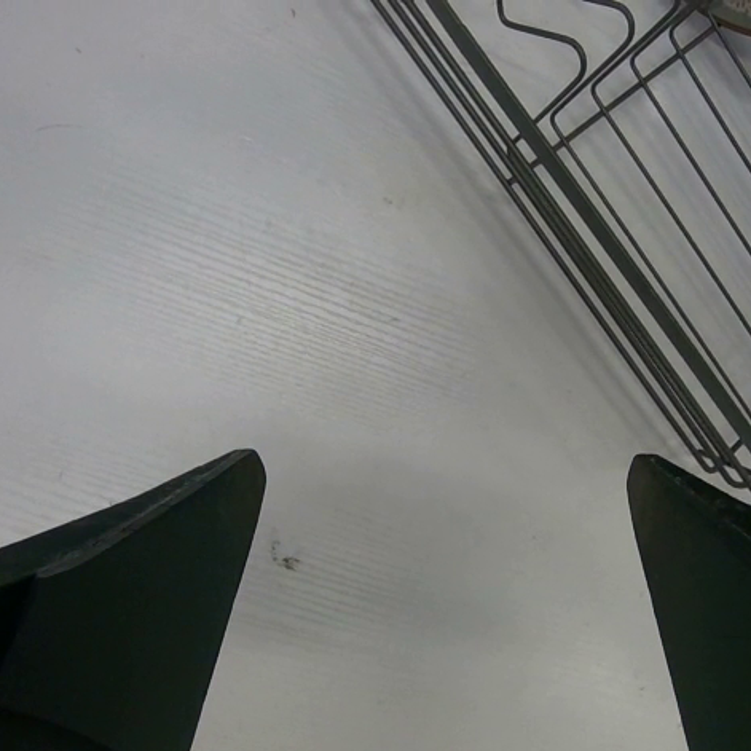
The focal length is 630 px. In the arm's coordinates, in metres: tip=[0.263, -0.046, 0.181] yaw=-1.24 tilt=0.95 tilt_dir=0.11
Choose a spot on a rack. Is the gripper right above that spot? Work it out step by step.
Rack: at (731, 318)
Spot straight below the gripper: (354, 437)
Error right in the image ≈ 0.216 m
Error up in the image ≈ 0.070 m
Image right, in the arm's axes = (cos(yaw), sin(yaw)) = (cos(-1.24), sin(-1.24)) = (0.325, -0.946)
Image up, in the arm's axes = (-sin(yaw), cos(yaw)) = (0.946, 0.325)
Move = error right × image right + error up × image up = 0.216 × (0.325, -0.946) + 0.070 × (0.946, 0.325) = (0.136, -0.182) m
New position = tip + move = (0.263, -0.046) + (0.136, -0.182) = (0.399, -0.228) m
Length of the move = √(0.136² + (-0.182)²) = 0.227 m
Lined up (within 0.02 m)? 0.227 ≥ 0.02, so no
